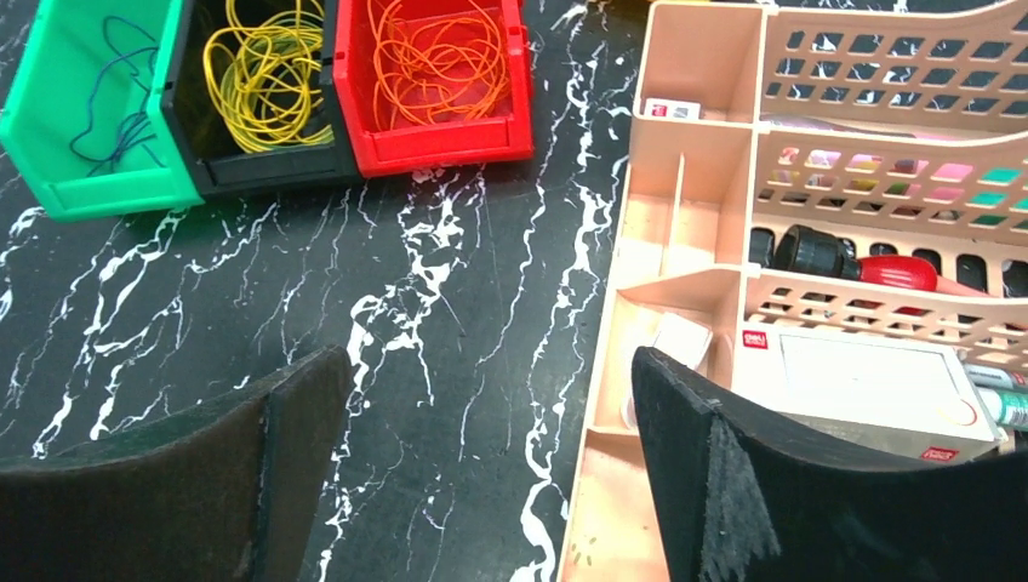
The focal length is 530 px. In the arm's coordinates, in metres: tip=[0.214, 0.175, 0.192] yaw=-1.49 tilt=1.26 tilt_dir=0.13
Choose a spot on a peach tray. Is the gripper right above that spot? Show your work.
Peach tray: at (919, 211)
Spot straight below the gripper: (551, 437)
Error right in the picture ≈ 0.222 m
Error up in the picture ≈ 0.116 m
Picture right, in the arm's axes = (cos(yaw), sin(yaw)) = (cos(-1.49), sin(-1.49)) = (0.081, -0.997)
Picture up, in the arm's axes = (-sin(yaw), cos(yaw)) = (0.997, 0.081)
Move = error right × picture right + error up × picture up = 0.222 × (0.081, -0.997) + 0.116 × (0.997, 0.081) = (0.134, -0.212) m
New position = tip + move = (0.214, 0.175) + (0.134, -0.212) = (0.348, -0.037) m
Distance to move = √(0.134² + (-0.212)²) = 0.251 m
Lined up (within 0.02 m)? 0.251 ≥ 0.02, so no
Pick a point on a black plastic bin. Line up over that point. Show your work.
Black plastic bin: at (229, 172)
Spot straight below the gripper: (551, 437)
Error right in the picture ≈ -0.214 m
Error up in the picture ≈ 0.180 m
Picture right, in the arm's axes = (cos(yaw), sin(yaw)) = (cos(-1.49), sin(-1.49)) = (0.081, -0.997)
Picture up, in the arm's axes = (-sin(yaw), cos(yaw)) = (0.997, 0.081)
Move = error right × picture right + error up × picture up = -0.214 × (0.081, -0.997) + 0.180 × (0.997, 0.081) = (0.162, 0.228) m
New position = tip + move = (0.214, 0.175) + (0.162, 0.228) = (0.376, 0.403) m
Distance to move = √(0.162² + 0.228²) = 0.280 m
Lined up before the move (within 0.02 m)? 0.280 ≥ 0.02, so no
